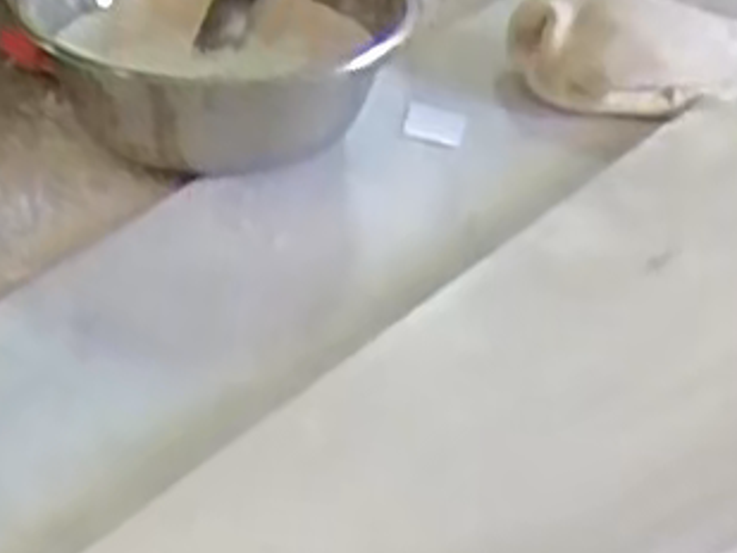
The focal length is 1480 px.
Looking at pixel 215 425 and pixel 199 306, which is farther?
pixel 199 306

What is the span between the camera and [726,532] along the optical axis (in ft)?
1.400

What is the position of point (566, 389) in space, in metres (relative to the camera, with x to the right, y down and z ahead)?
(0.062, 0.035, 0.469)

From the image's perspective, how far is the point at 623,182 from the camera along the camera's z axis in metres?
0.565

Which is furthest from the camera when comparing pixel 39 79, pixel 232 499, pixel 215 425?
pixel 39 79

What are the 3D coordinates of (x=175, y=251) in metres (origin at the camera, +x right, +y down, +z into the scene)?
(-0.066, -0.009, 0.502)

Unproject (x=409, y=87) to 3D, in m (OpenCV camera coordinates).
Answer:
(0.017, -0.081, 0.638)

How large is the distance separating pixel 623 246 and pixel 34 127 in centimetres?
22.9

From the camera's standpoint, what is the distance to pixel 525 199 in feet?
1.901

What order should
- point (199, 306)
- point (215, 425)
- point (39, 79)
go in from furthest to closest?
point (39, 79) > point (199, 306) > point (215, 425)

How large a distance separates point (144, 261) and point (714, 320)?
19.1 cm

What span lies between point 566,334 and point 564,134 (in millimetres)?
147

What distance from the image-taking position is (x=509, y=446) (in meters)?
0.438

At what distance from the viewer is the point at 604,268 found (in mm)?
521

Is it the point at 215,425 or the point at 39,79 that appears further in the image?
the point at 39,79

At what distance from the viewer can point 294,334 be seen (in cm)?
48.9

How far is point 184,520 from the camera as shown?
15.38 inches

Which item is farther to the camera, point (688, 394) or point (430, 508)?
point (688, 394)

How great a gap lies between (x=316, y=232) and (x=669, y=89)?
18.2 centimetres

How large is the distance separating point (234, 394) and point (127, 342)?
38mm

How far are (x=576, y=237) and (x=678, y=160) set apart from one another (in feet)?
0.295

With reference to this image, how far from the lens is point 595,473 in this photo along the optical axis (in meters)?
0.440

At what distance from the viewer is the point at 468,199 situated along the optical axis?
578 millimetres
